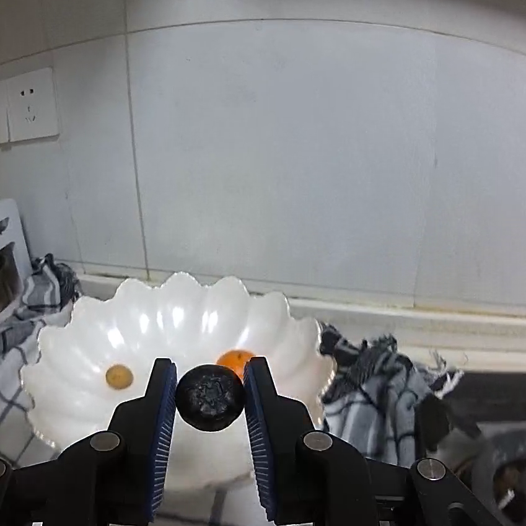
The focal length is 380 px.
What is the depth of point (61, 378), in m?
0.348
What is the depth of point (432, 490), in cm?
5.7
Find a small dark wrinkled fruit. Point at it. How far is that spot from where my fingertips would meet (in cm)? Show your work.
Where the fingertips would meet: at (212, 370), depth ≈ 12.9 cm
Small dark wrinkled fruit: at (209, 391), depth ≈ 10.8 cm
Forward = object depth - fingertip depth = 10.8 - 12.9 = -2.1 cm
Right of the fingertips ≈ -0.1 cm
Down from the fingertips ≈ 0.0 cm
Straight-line distance = √(forward² + right² + down²) = √((-2.1)² + (-0.1)² + 0.0²) = 2.1 cm
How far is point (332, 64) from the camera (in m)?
0.324
